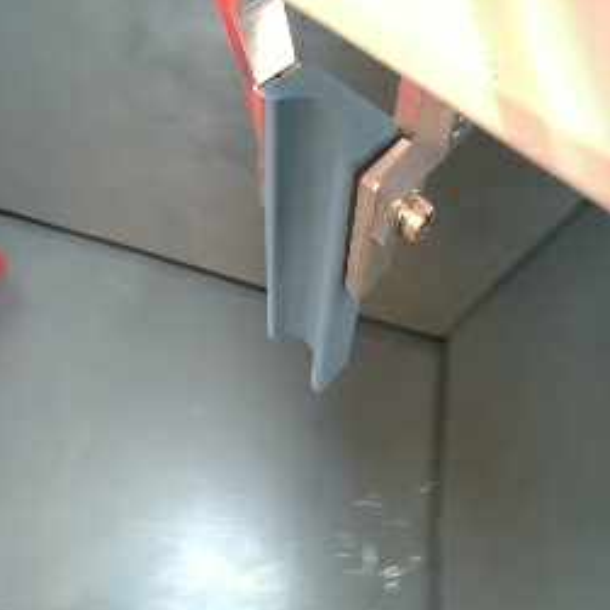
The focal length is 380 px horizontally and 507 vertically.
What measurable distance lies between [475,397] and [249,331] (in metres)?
0.172

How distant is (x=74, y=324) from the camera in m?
0.310

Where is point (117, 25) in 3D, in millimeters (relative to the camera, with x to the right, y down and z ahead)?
(-154, -173, 308)

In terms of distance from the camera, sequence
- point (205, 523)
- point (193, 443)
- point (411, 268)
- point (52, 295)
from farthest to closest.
point (52, 295) > point (411, 268) > point (193, 443) > point (205, 523)

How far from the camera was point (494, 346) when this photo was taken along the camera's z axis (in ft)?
0.877

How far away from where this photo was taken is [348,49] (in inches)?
10.99

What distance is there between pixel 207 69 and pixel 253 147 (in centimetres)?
5.9

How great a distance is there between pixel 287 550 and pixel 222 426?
79 mm

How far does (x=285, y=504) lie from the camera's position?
0.825ft

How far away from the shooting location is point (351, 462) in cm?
26.5

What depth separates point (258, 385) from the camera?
0.290m

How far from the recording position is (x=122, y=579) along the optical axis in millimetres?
229

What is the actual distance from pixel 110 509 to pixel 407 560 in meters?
0.194

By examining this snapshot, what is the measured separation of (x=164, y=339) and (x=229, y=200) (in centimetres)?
10.0

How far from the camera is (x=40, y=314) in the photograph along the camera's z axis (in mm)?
314

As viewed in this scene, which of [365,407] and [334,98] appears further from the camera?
[365,407]

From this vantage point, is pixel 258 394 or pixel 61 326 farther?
pixel 61 326

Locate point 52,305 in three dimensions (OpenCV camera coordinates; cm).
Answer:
(-21.6, 0.0, 31.8)

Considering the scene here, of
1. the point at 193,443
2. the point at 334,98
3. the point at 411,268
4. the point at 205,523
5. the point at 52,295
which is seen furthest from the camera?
the point at 52,295

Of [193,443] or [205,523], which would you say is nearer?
[205,523]

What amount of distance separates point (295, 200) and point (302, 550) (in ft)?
0.575

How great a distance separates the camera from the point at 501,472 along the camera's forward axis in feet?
0.743

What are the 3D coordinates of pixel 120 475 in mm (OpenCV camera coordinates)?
(-127, 88, 257)
